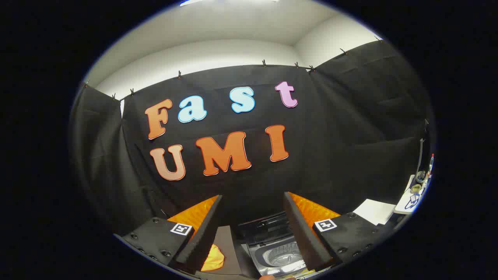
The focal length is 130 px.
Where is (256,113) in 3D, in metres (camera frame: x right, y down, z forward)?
(0.033, -0.277, 1.011)

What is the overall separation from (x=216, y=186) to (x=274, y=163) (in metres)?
0.538

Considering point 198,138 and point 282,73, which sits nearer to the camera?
point 198,138

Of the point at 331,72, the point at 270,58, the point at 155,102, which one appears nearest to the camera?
the point at 155,102

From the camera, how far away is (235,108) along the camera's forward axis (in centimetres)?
96.3

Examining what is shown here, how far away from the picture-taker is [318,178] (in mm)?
1137

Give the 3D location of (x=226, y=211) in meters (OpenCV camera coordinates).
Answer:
(-0.234, 0.706, 0.935)

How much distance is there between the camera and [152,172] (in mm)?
774

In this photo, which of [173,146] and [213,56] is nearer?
[173,146]

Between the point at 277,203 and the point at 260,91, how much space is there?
3.920 ft

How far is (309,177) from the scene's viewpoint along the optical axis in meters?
1.121

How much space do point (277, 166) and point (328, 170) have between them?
0.648 meters

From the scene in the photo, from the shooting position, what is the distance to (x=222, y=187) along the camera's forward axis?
3.035 ft

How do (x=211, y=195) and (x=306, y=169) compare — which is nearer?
(x=211, y=195)

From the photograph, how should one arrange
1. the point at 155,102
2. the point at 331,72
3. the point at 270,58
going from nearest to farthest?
1. the point at 155,102
2. the point at 331,72
3. the point at 270,58

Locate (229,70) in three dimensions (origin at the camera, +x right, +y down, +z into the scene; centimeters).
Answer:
(-21.4, -78.4, 97.2)

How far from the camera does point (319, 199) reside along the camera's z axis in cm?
111.5

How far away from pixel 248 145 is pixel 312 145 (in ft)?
2.123

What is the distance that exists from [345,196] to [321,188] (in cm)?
37.1

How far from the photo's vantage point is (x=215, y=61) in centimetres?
100.5

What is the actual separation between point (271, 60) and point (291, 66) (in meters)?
0.258

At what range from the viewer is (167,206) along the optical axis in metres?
0.819

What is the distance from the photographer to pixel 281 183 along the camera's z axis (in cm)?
105.5
